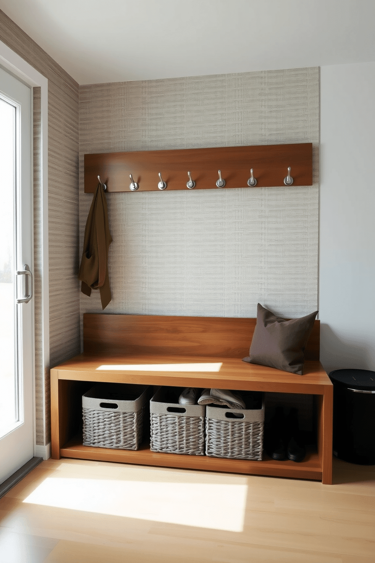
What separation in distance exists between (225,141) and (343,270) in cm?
114

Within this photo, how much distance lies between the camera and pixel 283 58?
8.26 feet

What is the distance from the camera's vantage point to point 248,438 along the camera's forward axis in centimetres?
232

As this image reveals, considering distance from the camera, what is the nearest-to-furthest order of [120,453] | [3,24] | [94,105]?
[3,24] < [120,453] < [94,105]

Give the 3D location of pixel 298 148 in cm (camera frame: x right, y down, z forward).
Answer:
(70, -84, 262)

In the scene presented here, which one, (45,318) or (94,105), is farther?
(94,105)

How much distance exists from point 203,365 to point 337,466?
3.09 ft

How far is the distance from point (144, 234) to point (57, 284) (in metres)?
0.67

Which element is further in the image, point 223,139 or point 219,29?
point 223,139

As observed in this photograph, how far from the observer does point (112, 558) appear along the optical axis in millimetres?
1643

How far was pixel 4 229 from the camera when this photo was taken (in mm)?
2139

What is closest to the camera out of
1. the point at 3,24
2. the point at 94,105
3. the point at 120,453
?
the point at 3,24

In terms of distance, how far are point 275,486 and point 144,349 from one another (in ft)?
3.85

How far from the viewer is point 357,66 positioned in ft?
8.49

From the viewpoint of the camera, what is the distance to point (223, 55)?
2.48 metres

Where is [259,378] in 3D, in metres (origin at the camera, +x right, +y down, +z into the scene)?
(0.39, 0.53, 2.25)

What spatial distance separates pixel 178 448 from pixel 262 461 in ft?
1.57

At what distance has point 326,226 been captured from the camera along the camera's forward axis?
2.65 meters

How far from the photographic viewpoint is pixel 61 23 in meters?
2.14

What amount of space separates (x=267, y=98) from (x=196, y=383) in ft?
6.08

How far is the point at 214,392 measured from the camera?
7.72 ft

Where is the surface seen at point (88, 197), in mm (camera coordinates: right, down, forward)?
(-699, -590, 2936)
